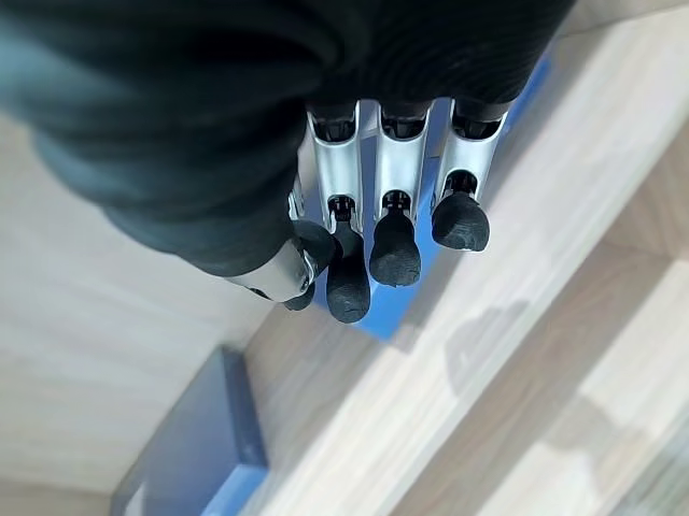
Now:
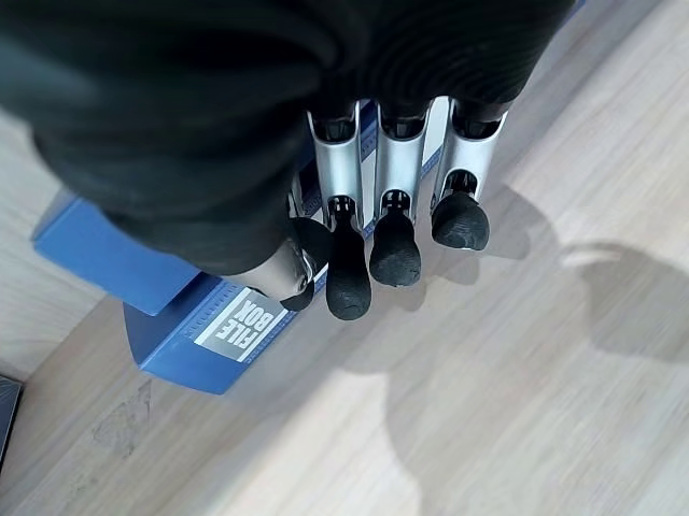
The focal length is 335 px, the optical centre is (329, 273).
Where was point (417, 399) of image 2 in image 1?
[423, 323]
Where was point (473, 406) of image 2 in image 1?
[446, 322]
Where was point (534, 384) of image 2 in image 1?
[470, 308]
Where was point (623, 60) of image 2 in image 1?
[531, 134]
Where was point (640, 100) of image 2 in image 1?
[534, 160]
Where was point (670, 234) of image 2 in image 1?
[530, 236]
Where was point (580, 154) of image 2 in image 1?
[502, 194]
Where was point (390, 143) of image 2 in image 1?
on the gripper
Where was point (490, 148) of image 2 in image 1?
on the gripper
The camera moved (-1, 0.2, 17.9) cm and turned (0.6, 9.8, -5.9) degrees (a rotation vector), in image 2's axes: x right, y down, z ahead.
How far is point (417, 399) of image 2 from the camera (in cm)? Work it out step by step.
In image 1: (423, 323)
Lens distortion: small
Without the rotation = (423, 323) rotated by (-0.6, -9.8, 5.9) degrees = (358, 331)
Disparity in y = 331 - 399 = -68 px
Pixels from centre = 331 - 273 = 58 px
Depth = (focal length × move down - pixels from centre × move ahead) / disparity = (335 × 0.2 - 58 × 17.9) / (-68) = (67 - 1038.2) / (-68) = -971.2 / (-68) = 14.3 cm
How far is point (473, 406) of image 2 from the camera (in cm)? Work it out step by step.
In image 1: (446, 322)
Lens distortion: small
Without the rotation = (446, 322) rotated by (-0.6, -9.8, 5.9) degrees = (380, 332)
Disparity in x = 380 - 473 = -93 px
Pixels from centre = 380 - 329 = 51 px
Depth = (focal length × move right - pixels from centre × move ahead) / disparity = (335 × (-1) - 51 × 17.9) / (-93) = (-335 - 912.9) / (-93) = -1247.9 / (-93) = 13.4 cm
